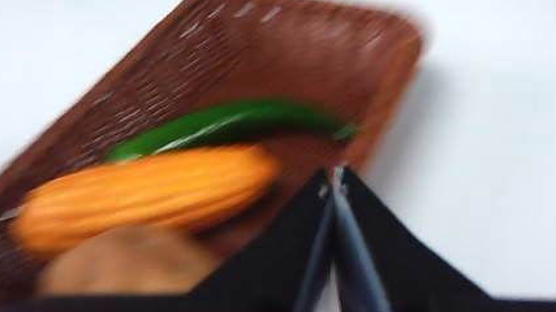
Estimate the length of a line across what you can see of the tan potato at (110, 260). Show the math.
Actual size ≈ 7.9 cm
Edges: (50, 262), (217, 259)
Size in pixels = sqrt((217 - 50)^2 + (262 - 259)^2) = 167 px
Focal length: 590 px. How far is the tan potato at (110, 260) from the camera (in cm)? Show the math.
Distance from the camera = focal length * actual size / size in pixels = 590 * 7.9 / 167 = 27.9 cm
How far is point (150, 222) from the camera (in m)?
0.32
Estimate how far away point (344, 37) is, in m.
0.43
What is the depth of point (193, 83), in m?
0.45
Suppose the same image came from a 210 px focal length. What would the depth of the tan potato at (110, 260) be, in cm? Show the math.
Distance from the camera = focal length * actual size / size in pixels = 210 * 7.9 / 167 = 9.9 cm
